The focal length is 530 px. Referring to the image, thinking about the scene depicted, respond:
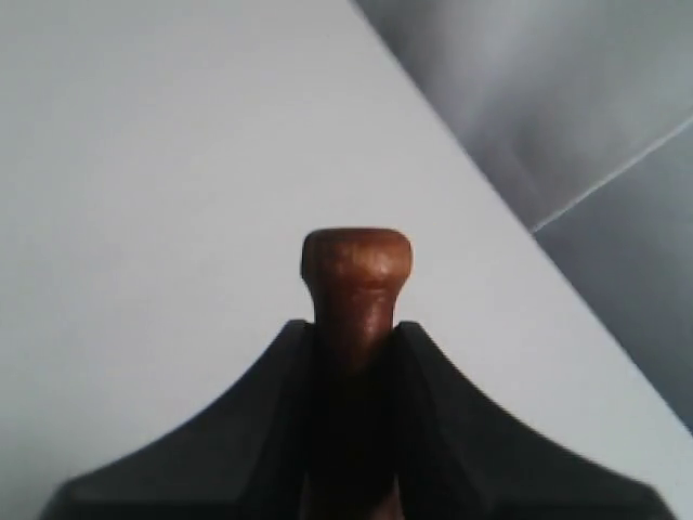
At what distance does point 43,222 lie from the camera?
397 millimetres

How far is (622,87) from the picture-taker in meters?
0.50

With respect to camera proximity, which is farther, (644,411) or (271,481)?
(644,411)

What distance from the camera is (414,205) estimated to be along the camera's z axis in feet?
1.66

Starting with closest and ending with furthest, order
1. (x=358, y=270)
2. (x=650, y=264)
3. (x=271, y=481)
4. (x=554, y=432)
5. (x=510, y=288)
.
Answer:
(x=271, y=481) < (x=358, y=270) < (x=554, y=432) < (x=510, y=288) < (x=650, y=264)

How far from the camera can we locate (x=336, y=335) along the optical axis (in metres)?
0.11

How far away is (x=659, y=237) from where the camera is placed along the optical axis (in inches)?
21.16

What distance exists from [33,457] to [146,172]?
0.22 meters

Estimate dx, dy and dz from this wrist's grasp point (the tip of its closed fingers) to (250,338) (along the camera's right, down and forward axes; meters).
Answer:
(-0.072, 0.041, 0.278)

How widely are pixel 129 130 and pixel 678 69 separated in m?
0.47

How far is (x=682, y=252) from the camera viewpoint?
1.728 feet

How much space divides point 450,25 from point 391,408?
600 mm

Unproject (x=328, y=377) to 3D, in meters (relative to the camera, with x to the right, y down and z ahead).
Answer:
(-0.003, 0.023, 0.090)

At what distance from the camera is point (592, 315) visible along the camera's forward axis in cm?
50.5

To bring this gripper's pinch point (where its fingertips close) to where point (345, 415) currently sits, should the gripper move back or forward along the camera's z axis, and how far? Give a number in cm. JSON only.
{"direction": "back", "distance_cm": 2.6}

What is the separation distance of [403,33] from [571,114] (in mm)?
233

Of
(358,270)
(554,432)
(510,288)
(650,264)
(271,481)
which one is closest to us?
(271,481)

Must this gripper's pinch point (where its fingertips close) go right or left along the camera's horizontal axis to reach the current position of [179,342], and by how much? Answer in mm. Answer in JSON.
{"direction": "left", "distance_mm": 120}

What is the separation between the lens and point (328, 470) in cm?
6.0

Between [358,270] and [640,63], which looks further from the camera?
[640,63]

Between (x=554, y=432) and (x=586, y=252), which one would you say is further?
(x=586, y=252)

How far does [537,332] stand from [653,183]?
19.0 centimetres

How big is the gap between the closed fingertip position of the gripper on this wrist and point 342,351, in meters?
0.02

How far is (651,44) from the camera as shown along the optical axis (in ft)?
1.53

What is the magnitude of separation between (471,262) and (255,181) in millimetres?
211

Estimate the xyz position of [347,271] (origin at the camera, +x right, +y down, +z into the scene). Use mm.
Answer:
(0, 7, 113)

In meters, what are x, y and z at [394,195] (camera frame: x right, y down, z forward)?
(0.047, -0.041, 0.506)
